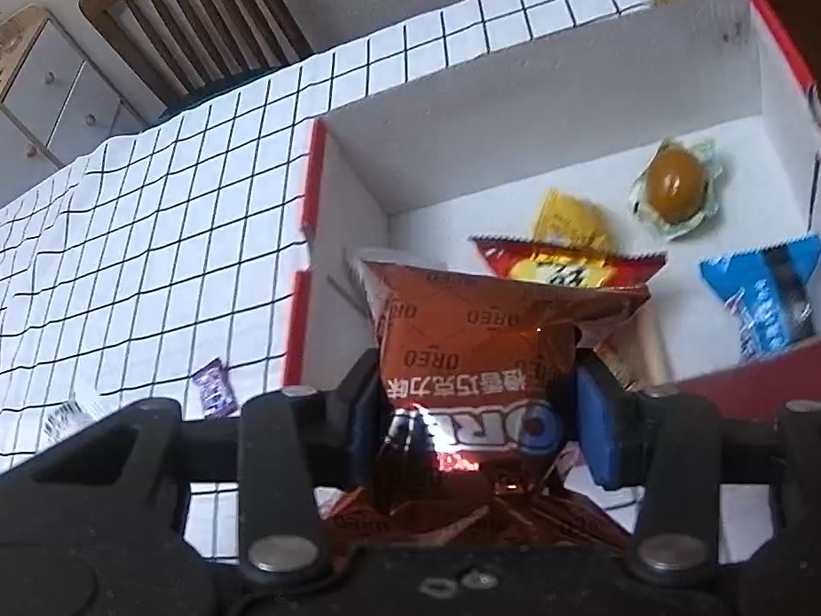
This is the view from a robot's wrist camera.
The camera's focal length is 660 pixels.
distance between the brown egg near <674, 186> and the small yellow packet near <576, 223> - 6 cm.
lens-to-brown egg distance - 37 cm.
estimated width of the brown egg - 4 cm.
